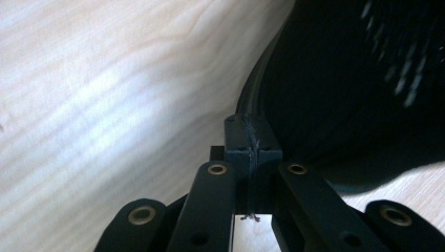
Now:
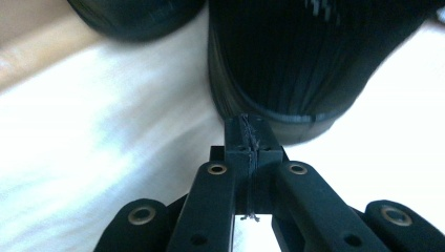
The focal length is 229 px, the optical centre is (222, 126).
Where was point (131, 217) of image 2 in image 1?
on the gripper
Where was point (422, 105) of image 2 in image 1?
out of view
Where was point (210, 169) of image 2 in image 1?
on the gripper
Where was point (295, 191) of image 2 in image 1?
on the gripper
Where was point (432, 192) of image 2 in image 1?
out of view
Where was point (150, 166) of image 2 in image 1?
[249, 28]
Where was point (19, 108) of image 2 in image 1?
out of view
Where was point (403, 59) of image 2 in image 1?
out of view
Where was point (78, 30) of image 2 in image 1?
out of view
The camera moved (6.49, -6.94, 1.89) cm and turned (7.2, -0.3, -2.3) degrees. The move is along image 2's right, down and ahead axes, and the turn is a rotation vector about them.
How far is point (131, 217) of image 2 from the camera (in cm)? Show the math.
In image 1: it moves with the camera, so can't triangulate
Estimated depth: about 5.8 cm
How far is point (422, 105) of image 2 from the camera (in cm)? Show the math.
In image 1: out of view, so can't triangulate
Estimated depth: about 16.7 cm
